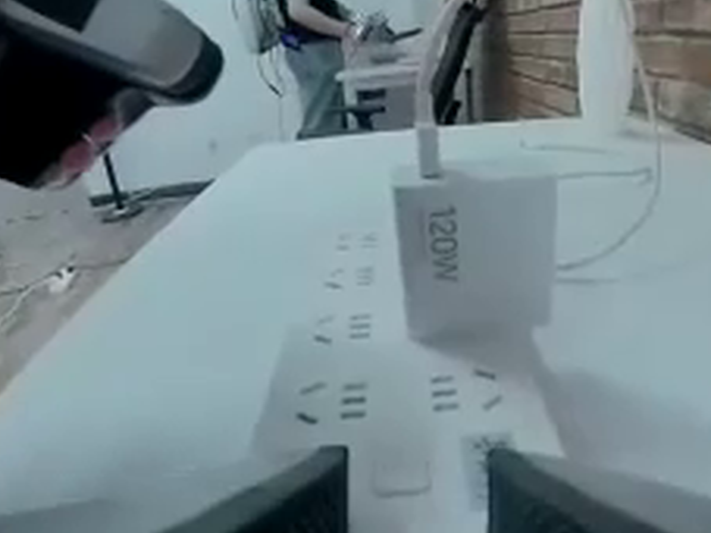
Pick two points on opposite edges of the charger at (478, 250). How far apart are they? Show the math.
Real size: about 5.5 cm
Opposite edges: (400, 258), (553, 244)
Apparent size = sqrt((553 - 400)^2 + (258 - 244)^2) = 154 px
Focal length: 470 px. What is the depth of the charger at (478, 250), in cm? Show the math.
Depth = focal length * real size / apparent size = 470 * 5.5 / 154 = 16.8 cm
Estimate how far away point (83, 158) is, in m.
0.17
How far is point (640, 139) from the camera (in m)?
0.56
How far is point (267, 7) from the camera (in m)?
2.24
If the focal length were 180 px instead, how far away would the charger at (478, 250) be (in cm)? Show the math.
Depth = focal length * real size / apparent size = 180 * 5.5 / 154 = 6.4 cm
